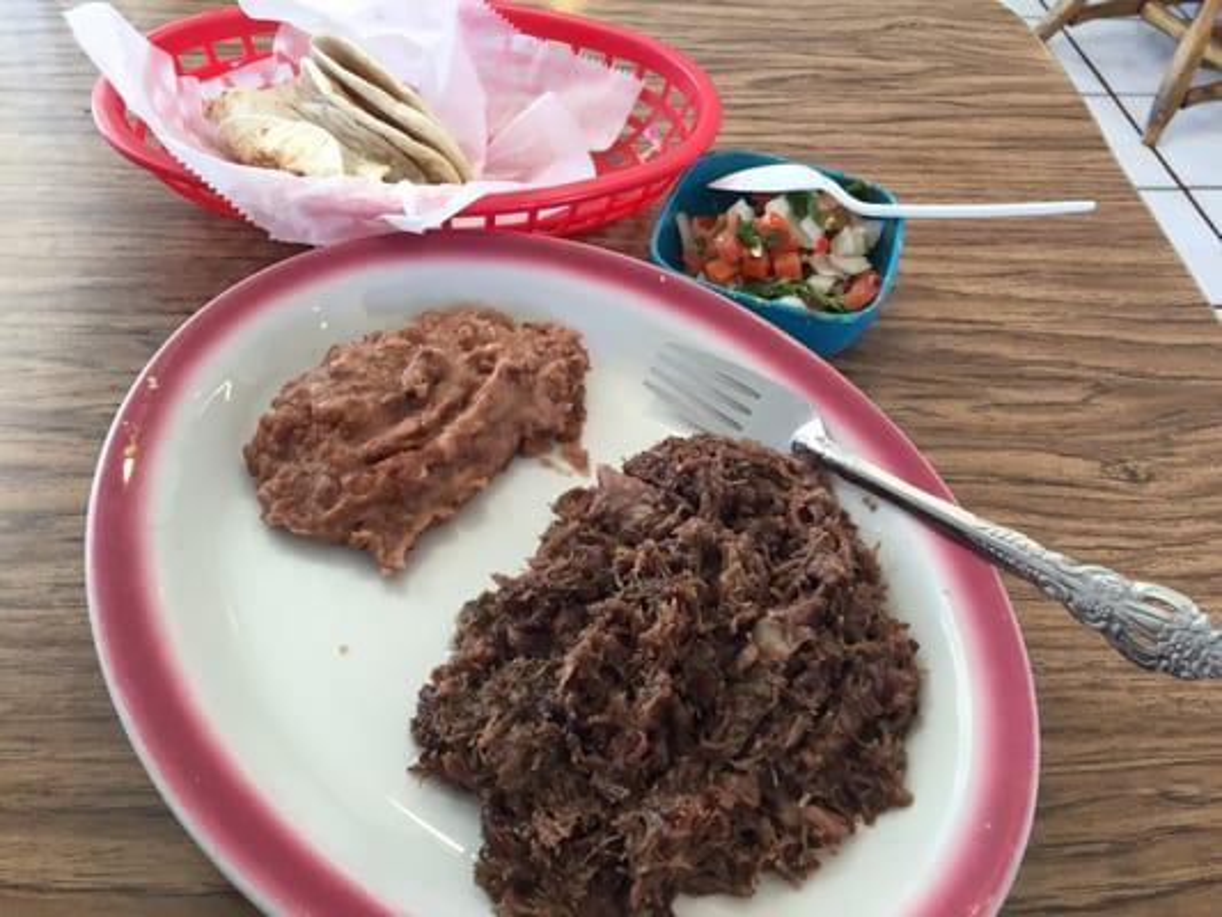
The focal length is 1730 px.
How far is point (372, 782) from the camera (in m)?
0.495
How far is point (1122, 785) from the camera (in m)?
0.528
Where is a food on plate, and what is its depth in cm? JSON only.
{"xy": [413, 425], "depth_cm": 56.1}
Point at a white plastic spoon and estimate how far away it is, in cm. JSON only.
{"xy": [847, 200], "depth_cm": 64.2}
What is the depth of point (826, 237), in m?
0.644
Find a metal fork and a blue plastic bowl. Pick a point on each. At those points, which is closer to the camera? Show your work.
Metal fork: at (1053, 574), depth ≈ 51.3 cm
Blue plastic bowl: at (776, 312), depth ≈ 61.4 cm
Compare the depths: 51.3 < 61.4
Closer: metal fork
